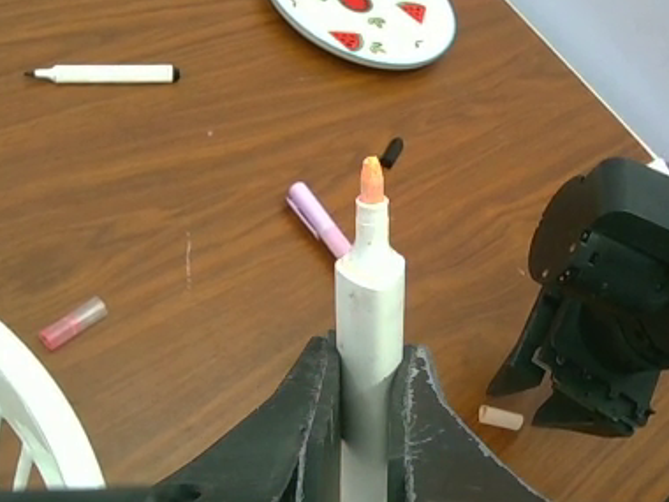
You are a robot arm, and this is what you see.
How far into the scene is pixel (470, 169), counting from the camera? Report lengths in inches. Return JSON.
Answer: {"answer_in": 24.7}
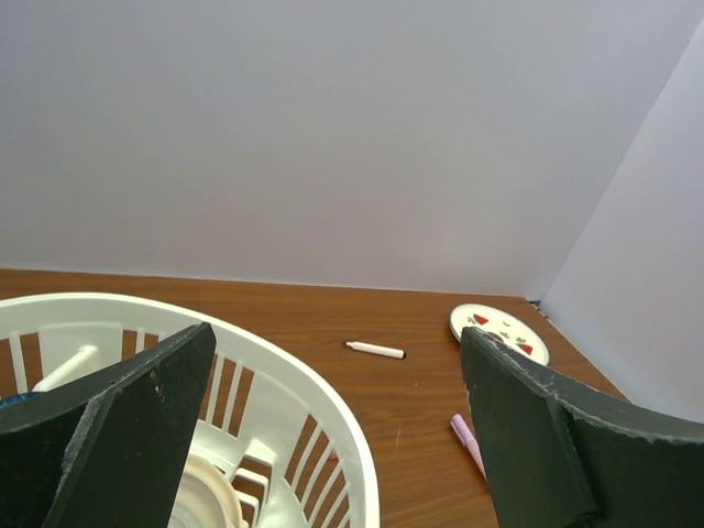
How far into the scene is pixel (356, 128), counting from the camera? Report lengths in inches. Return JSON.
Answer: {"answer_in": 28.1}
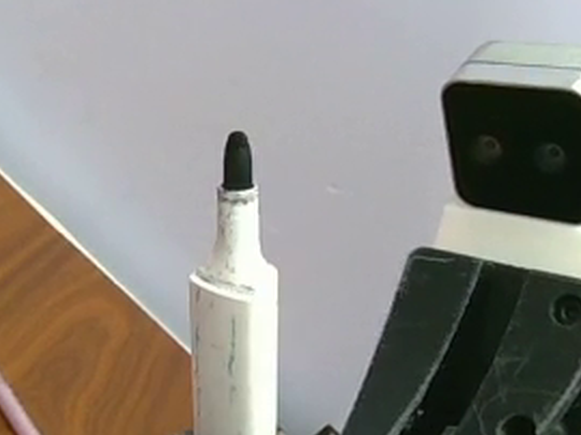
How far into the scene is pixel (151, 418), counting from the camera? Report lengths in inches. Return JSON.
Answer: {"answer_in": 23.7}
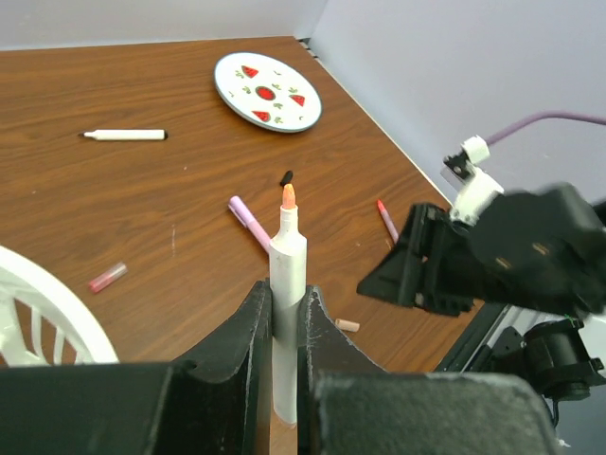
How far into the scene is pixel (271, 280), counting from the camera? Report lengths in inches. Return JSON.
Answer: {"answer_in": 5.1}
